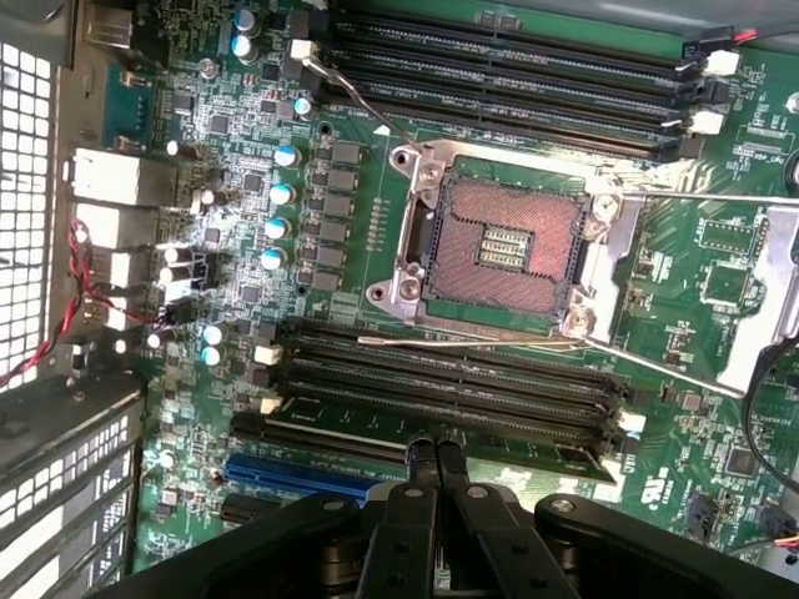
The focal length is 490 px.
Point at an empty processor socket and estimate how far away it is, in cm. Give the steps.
Position in the image: (506, 242)
Edge pixels: (434, 235), (577, 258)
Span in the image = √((577 - 434)² + (258 - 235)²) = 145 px
Actual span ≈ 5.8 cm
Distance = focal length · actual span / span in the image = 490 · 5.8 / 145 = 19.6 cm
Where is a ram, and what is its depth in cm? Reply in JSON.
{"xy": [537, 453], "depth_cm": 19.5}
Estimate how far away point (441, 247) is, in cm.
20.0
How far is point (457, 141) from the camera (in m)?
0.195
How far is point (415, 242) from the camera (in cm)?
20.1
